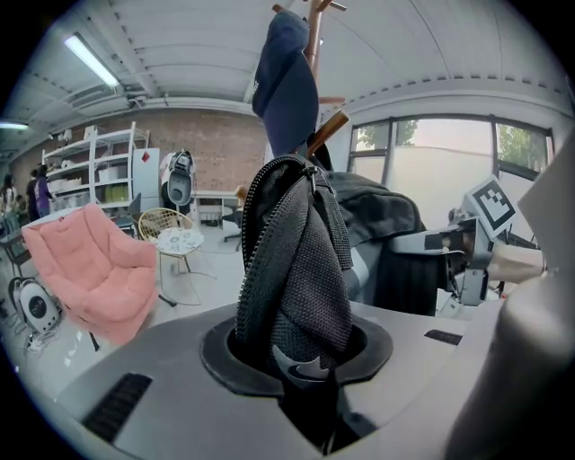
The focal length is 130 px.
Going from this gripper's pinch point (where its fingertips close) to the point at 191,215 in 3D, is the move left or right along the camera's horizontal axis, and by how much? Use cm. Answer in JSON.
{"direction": "left", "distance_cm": 178.7}

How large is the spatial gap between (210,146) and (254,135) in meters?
0.996

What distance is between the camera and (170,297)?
89.9cm

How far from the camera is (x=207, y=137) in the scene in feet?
7.336

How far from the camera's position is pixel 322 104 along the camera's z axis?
87.95 inches

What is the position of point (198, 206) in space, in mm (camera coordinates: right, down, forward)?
(-1870, -478, 2432)

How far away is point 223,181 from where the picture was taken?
106.57 inches

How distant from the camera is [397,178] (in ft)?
6.330

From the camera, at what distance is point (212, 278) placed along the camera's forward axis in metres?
1.261

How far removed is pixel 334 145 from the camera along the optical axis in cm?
271.0

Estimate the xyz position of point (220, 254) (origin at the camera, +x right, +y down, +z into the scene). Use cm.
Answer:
(-94.9, 34.1, 171.7)

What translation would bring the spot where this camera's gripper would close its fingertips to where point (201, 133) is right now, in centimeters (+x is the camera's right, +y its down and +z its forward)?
(-182.0, -202.7, 203.6)

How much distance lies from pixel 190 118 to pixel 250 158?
1576mm

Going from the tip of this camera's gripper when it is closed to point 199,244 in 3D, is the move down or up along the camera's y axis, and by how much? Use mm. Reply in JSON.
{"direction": "down", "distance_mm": 68}

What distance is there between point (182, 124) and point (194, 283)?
301.1 centimetres

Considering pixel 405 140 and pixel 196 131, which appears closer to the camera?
pixel 405 140

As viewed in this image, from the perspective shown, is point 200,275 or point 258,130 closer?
point 200,275

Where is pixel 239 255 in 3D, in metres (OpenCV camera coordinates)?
(-0.699, 0.357, 1.785)

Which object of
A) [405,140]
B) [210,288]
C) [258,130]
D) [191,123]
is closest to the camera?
[210,288]

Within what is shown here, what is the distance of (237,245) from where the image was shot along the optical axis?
6.281ft

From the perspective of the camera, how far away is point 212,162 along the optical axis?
2.466 meters

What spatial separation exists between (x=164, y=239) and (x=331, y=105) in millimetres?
3572

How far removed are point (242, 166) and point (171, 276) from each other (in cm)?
254.1

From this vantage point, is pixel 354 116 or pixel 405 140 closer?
pixel 405 140

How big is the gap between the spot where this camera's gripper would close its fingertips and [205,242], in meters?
2.305

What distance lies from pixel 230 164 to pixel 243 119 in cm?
108.4

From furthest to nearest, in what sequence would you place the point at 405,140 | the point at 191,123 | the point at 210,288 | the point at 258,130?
the point at 258,130, the point at 191,123, the point at 405,140, the point at 210,288
